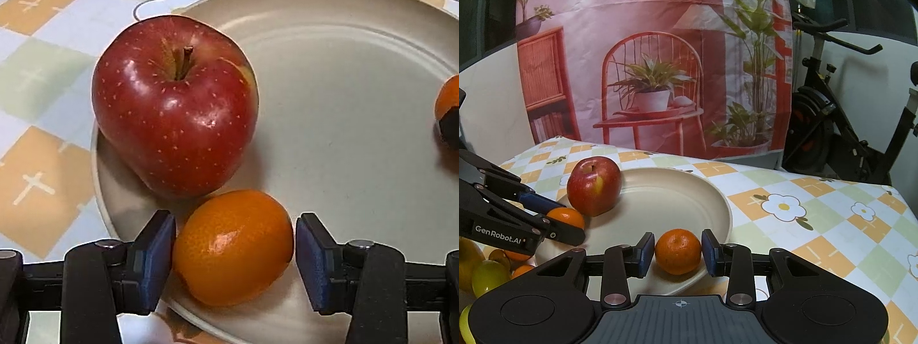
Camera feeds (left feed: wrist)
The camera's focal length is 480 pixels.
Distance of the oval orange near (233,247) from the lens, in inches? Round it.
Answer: The camera is 5 in from the oval orange near (233,247).
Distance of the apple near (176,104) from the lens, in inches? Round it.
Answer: The camera is 6 in from the apple near (176,104).
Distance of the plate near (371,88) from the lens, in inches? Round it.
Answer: The camera is 9 in from the plate near (371,88).
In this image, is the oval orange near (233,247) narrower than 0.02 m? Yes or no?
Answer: No
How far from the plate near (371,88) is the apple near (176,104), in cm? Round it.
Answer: About 11 cm apart.
